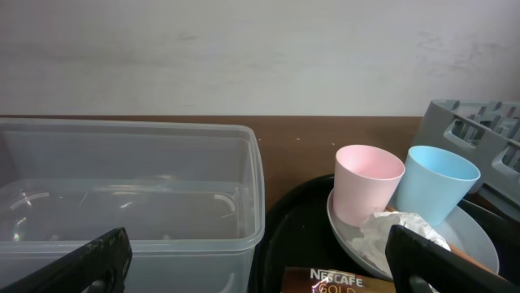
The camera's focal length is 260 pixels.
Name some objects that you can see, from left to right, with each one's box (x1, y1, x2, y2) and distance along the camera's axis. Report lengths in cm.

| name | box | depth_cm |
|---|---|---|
| clear plastic container | [0, 119, 265, 292] | 35.8 |
| black round tray | [249, 174, 520, 293] | 32.2 |
| gray plate | [327, 190, 499, 281] | 33.2 |
| pink plastic cup | [333, 145, 405, 227] | 28.7 |
| crumpled white tissue | [350, 212, 450, 276] | 28.7 |
| light blue plastic cup | [396, 146, 480, 225] | 30.3 |
| gray plastic basket | [413, 100, 520, 221] | 40.2 |

